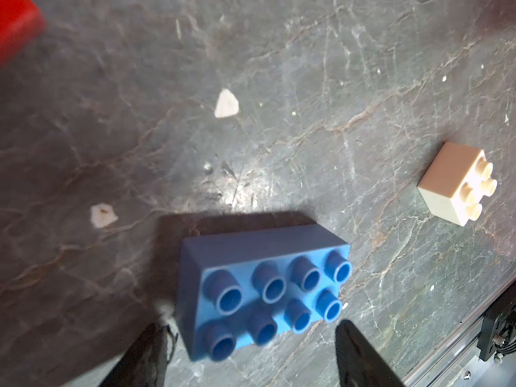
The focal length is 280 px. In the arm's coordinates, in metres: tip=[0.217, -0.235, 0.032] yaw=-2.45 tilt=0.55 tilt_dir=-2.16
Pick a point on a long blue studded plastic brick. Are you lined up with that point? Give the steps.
Long blue studded plastic brick: pixel (264, 287)
Spot straight below the gripper: (250, 337)
Offset right in the image ≈ 0.003 m
Offset up in the image ≈ 0.019 m
Image right, in the arm's axes = (cos(yaw), sin(yaw)) = (cos(-2.45), sin(-2.45)) = (-0.770, -0.638)
Image up, in the arm's axes = (-sin(yaw), cos(yaw)) = (0.638, -0.770)
Move = offset right × image right + offset up × image up = 0.003 × (-0.770, -0.638) + 0.019 × (0.638, -0.770) = (0.010, -0.017) m
New position = tip + move = (0.217, -0.235) + (0.010, -0.017) = (0.227, -0.252) m
Length of the move = √(0.010² + (-0.017)²) = 0.01972 m
Lined up (within 0.02 m)? 0.01972 < 0.02, so yes
